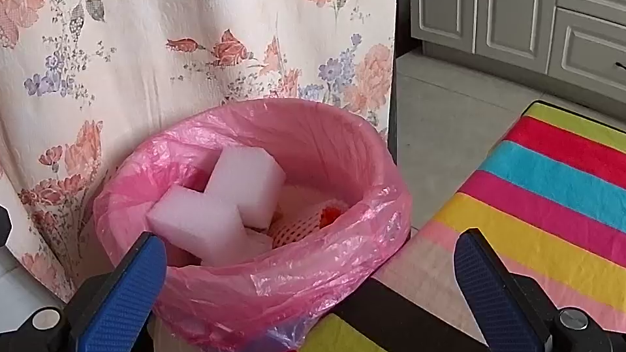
the white foam block seen at (248, 178) grip opening: 0.07 m
distance camera to the white foam block seen at (248, 178): 0.39 m
